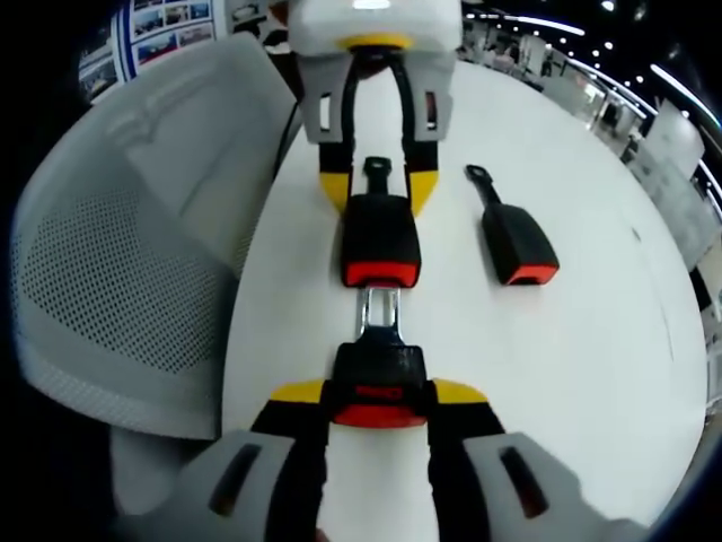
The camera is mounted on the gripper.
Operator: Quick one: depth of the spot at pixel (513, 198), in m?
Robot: 0.220
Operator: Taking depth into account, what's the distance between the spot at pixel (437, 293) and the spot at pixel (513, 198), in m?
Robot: 0.163
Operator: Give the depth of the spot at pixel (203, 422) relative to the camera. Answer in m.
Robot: 0.108
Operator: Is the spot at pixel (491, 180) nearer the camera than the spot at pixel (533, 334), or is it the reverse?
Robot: spot at pixel (533, 334)
